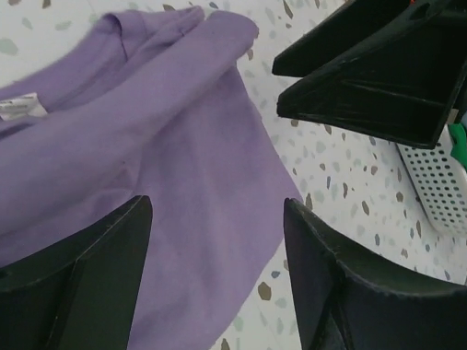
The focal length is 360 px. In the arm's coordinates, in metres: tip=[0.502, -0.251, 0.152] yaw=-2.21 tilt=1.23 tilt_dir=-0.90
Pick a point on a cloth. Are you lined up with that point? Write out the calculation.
Cloth: at (153, 116)
Going straight down, the gripper lands at: (106, 225)
Offset right in the image ≈ -0.001 m
Offset up in the image ≈ 0.060 m
Image right, in the arm's axes = (cos(yaw), sin(yaw)) = (cos(-2.21), sin(-2.21)) = (-0.597, -0.803)
Image up, in the arm's axes = (-sin(yaw), cos(yaw)) = (0.803, -0.597)
Move = offset right × image right + offset up × image up = -0.001 × (-0.597, -0.803) + 0.060 × (0.803, -0.597) = (0.049, -0.035) m
Goal = tip + move = (0.502, -0.251) + (0.049, -0.035) = (0.551, -0.286) m
Length of the move = √(0.049² + (-0.035)²) = 0.060 m
Lined up (within 0.02 m)? 0.060 ≥ 0.02, so no
